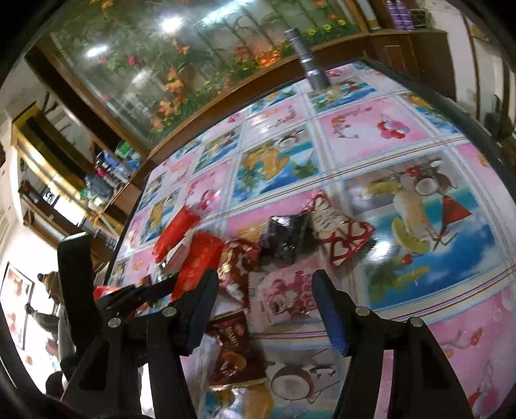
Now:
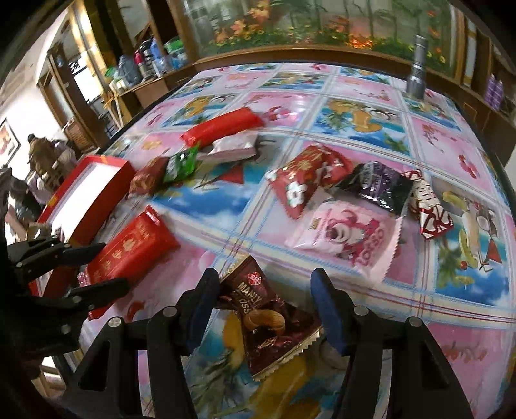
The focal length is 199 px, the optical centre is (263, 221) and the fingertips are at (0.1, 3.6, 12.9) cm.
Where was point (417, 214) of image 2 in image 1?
[323, 246]
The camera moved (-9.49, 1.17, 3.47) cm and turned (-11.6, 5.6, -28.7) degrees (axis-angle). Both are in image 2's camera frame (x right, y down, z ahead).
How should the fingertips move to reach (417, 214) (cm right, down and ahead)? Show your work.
In image 1: (323, 246)
Lens distortion: too large to triangulate
Depth by eye ≈ 12.4 cm
Right of the camera ≈ 12.3 cm
Down from the camera ≈ -0.6 cm
From the fingertips = (right, down, depth) − fingertips = (12.3, -0.6, 12.4) − (0.1, 3.6, 12.9) = (12.2, -4.2, -0.5) cm
Would the fingertips close on that exact spot? no
